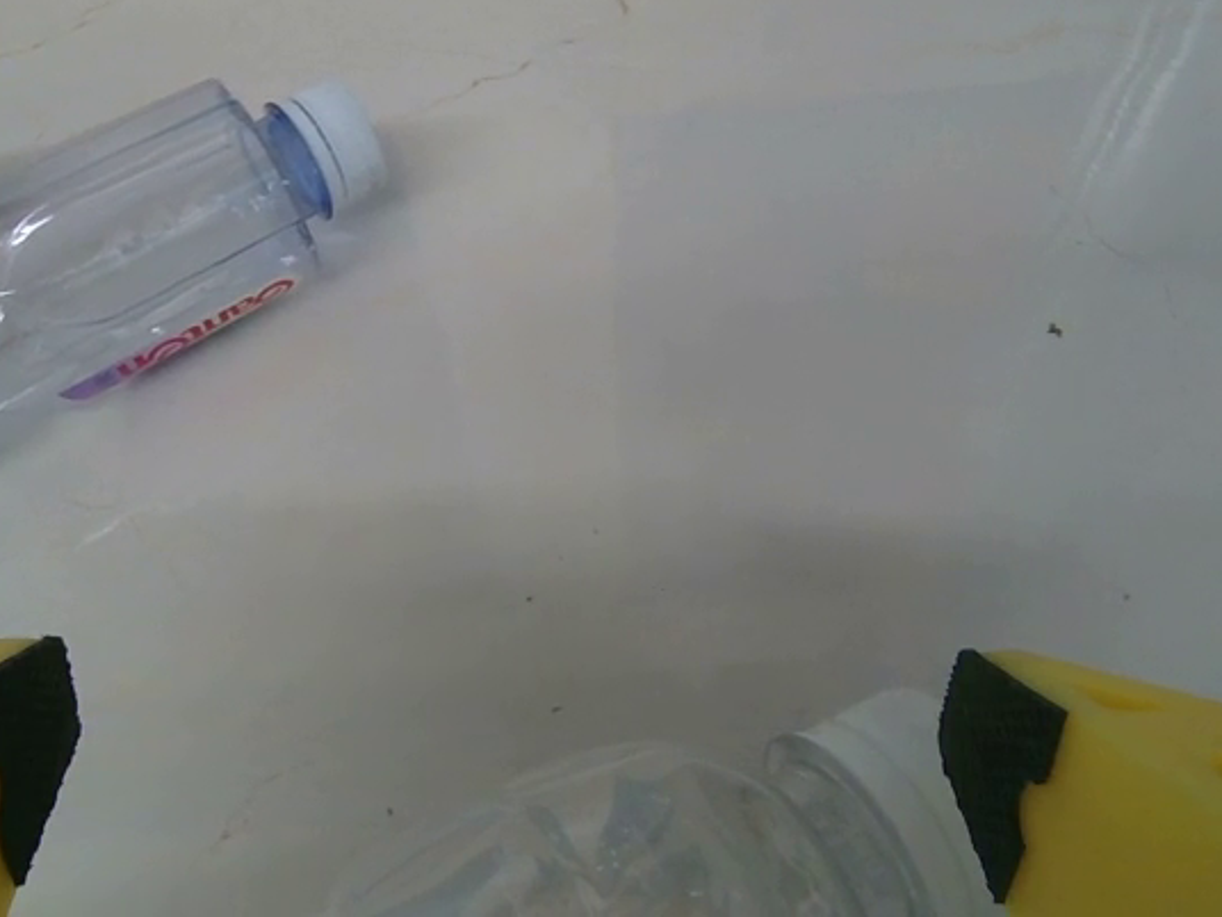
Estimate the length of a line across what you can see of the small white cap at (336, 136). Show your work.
Real span ≈ 2.9 cm
Opposite edges: (311, 88), (366, 193)
Span in pixels = √((366 − 311)² + (193 − 88)²) = 119 px
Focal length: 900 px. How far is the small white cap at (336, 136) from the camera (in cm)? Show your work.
Distance = focal length × real span ÷ span in pixels = 900 × 2.9 ÷ 119 = 21.9 cm
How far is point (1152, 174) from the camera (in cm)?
23.2
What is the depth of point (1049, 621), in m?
0.162
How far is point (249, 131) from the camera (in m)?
0.217
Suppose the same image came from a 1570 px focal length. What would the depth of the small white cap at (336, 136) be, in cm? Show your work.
Distance = focal length × real span ÷ span in pixels = 1570 × 2.9 ÷ 119 = 38.3 cm
